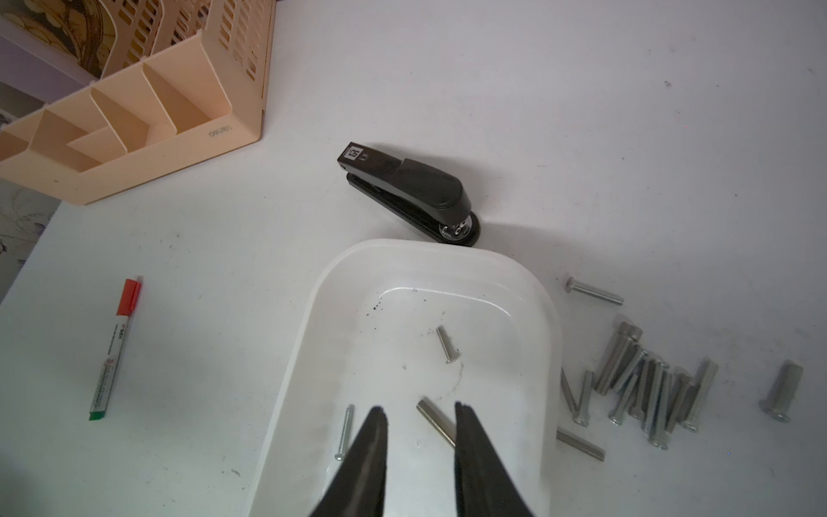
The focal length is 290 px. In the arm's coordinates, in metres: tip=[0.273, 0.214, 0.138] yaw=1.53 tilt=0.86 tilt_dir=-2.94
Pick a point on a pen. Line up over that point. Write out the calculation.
Pen: pixel (114, 349)
Going straight down, the gripper lands at: (461, 398)
Gap right in the image ≈ -0.381 m
Gap up in the image ≈ 0.036 m
Image right, in the arm's axes = (cos(yaw), sin(yaw)) = (cos(1.53), sin(1.53)) = (0.041, 0.999)
Image up, in the arm's axes = (-sin(yaw), cos(yaw)) = (-0.999, 0.041)
Move = gap right × image right + gap up × image up = -0.381 × (0.041, 0.999) + 0.036 × (-0.999, 0.041) = (-0.052, -0.379) m
Goal = tip + move = (0.273, 0.214) + (-0.052, -0.379) = (0.221, -0.165) m
Length of the move = √((-0.052)² + (-0.379)²) = 0.383 m
Lined up before moving (within 0.02 m)? 0.383 ≥ 0.02, so no
